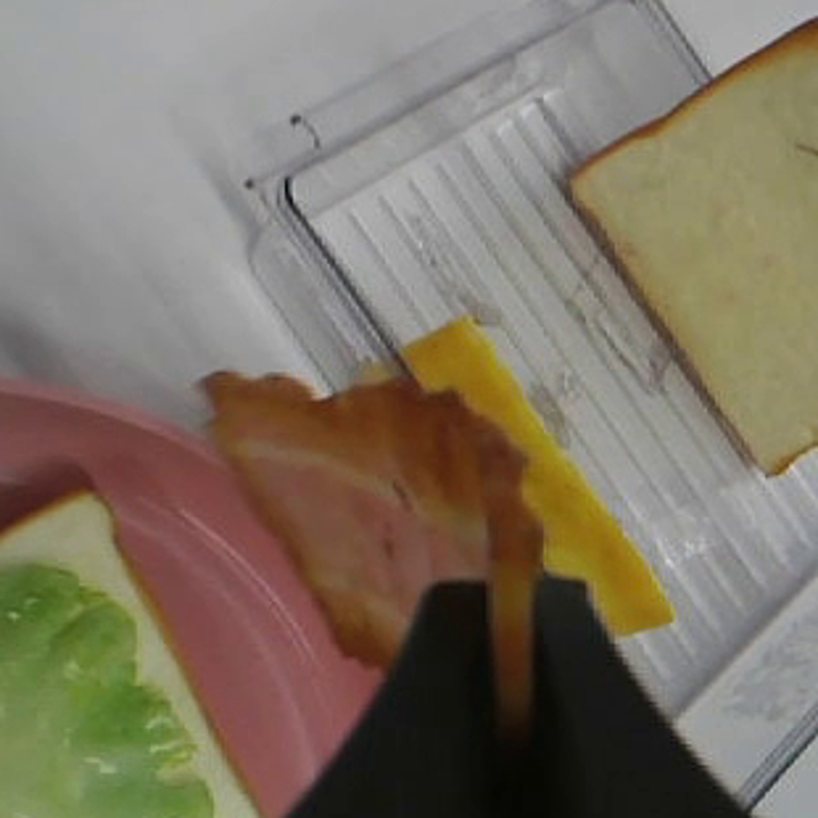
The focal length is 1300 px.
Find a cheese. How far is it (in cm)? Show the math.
Position in the image: (587, 547)
Edges: (433, 334), (642, 629)
Apparent size = √((642 - 433)² + (629 - 334)²) = 362 px
True size ≈ 7.9 cm
Depth = focal length × true size / apparent size = 1300 × 7.9 / 362 = 28.4 cm
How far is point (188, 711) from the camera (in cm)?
27.9
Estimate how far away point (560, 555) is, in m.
0.287
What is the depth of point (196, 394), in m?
0.325
